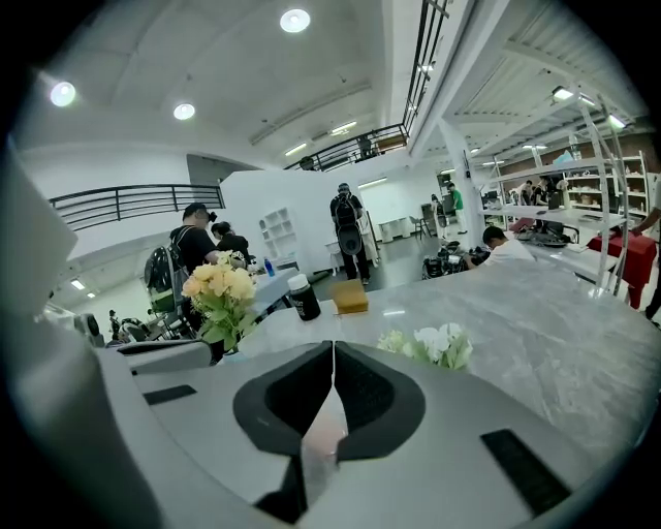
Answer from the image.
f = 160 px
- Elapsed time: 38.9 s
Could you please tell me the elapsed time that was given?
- 38.9 s
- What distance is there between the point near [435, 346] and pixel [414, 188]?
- 534 cm
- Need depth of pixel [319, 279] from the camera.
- 356 cm
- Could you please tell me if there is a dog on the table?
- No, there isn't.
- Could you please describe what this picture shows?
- A wide-angle view from a gripper shows a grey marbled table with flowers, a dark bottle and a tan block on it, in a large white room where several people are standing or working.
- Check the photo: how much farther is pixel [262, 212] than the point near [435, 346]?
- 343 cm
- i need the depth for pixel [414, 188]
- 424 cm
